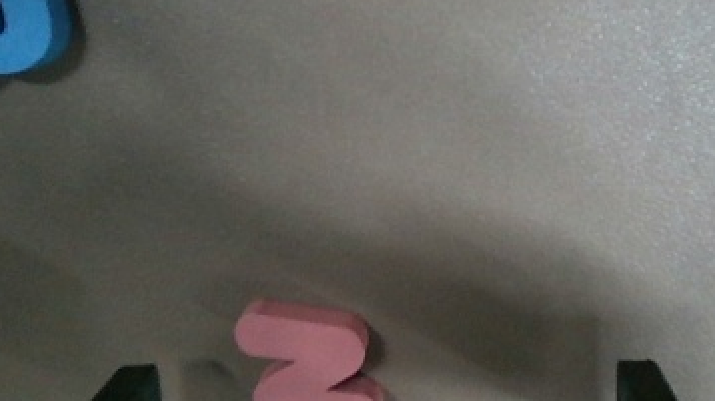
1. How far would the fingers have to move in a straight line to touch the red zigzag letter seen at (312, 386)?
0.021 m.
